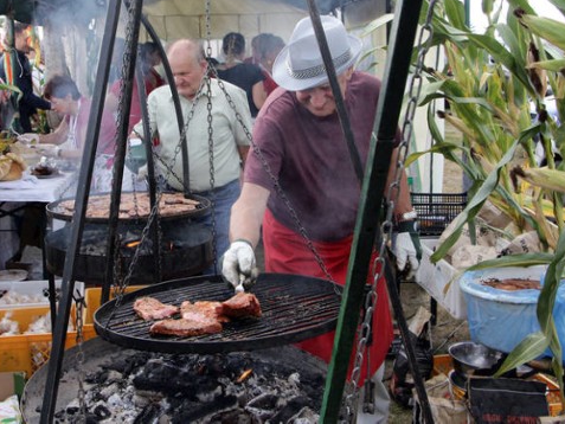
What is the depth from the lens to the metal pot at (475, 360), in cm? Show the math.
Edges: (447, 350), (496, 367)
True size across the view ≈ 28.6 cm
Size in the image = sqrt((496 - 447)^2 + (367 - 350)^2) = 52 px
Focal length ≈ 610 px
Depth = focal length * true size / size in the image = 610 * 28.6 / 52 = 335.5 cm
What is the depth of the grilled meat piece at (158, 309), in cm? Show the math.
Edges: (134, 302), (174, 316)
True size across the view ≈ 16.3 cm
Size in the image = sqrt((174 - 134)^2 + (316 - 302)^2) = 42 px
Depth = focal length * true size / size in the image = 610 * 16.3 / 42 = 236.7 cm
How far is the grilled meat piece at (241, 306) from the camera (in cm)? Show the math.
Edges: (220, 308), (260, 306)
True size across the view ≈ 14.5 cm
Size in the image = sqrt((260 - 220)^2 + (308 - 306)^2) = 40 px
Depth = focal length * true size / size in the image = 610 * 14.5 / 40 = 221.1 cm
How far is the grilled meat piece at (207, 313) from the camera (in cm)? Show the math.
Edges: (179, 313), (227, 317)
True size across the view ≈ 18.0 cm
Size in the image = sqrt((227 - 179)^2 + (317 - 313)^2) = 48 px
Depth = focal length * true size / size in the image = 610 * 18.0 / 48 = 228.8 cm
